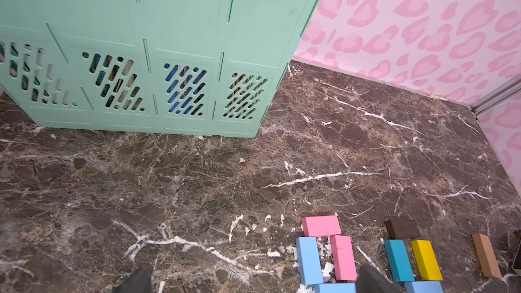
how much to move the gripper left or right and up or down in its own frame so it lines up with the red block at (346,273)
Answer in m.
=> Right 0.137 m, down 0.204 m.
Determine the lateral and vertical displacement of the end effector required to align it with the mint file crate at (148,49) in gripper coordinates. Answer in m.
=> Left 0.114 m, up 0.081 m.
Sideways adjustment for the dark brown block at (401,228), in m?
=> Right 0.271 m.
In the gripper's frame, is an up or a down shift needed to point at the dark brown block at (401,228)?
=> Down.
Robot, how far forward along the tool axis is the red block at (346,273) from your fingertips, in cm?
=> 15.1 cm.
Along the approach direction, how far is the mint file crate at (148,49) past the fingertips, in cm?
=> 19.1 cm.
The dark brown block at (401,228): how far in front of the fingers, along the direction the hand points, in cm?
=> 23.5 cm.
